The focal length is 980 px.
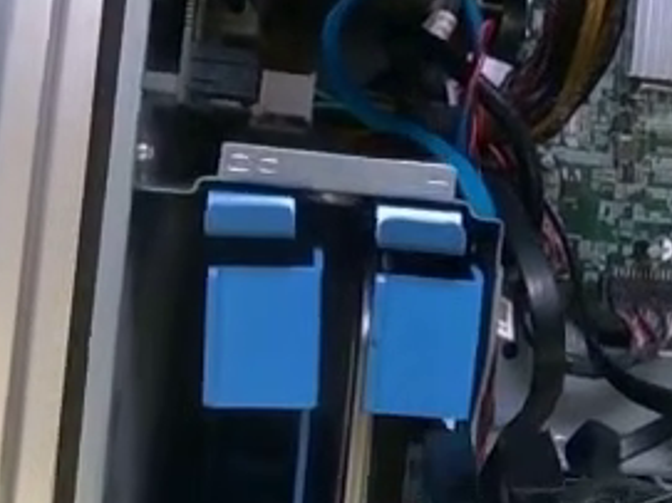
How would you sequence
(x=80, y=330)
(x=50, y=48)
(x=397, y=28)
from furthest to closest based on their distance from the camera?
(x=50, y=48), (x=397, y=28), (x=80, y=330)

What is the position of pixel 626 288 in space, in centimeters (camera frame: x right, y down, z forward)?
(9.5, 1.2, 31.7)

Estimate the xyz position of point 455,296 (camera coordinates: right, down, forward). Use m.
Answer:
(0.022, 0.008, 0.183)

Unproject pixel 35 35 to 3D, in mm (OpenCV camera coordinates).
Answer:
(-100, -72, 329)

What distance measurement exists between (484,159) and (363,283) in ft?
0.23

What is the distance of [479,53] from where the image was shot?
0.22 meters

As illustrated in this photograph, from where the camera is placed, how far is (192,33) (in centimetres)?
19.2

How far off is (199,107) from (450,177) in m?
0.05

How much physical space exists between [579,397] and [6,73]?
221mm

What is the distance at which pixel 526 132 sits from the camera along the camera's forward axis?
0.24 metres

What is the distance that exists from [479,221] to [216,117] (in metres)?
0.06

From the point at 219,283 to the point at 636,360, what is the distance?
0.590ft

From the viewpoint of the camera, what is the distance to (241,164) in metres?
0.18

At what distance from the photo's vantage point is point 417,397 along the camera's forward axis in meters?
0.18

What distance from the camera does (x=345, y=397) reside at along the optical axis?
0.19 meters

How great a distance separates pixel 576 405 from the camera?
333 millimetres

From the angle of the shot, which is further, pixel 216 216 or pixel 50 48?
pixel 50 48

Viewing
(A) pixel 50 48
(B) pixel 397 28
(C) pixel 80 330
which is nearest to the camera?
(C) pixel 80 330

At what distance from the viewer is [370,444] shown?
7.51 inches

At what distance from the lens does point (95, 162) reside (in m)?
0.17
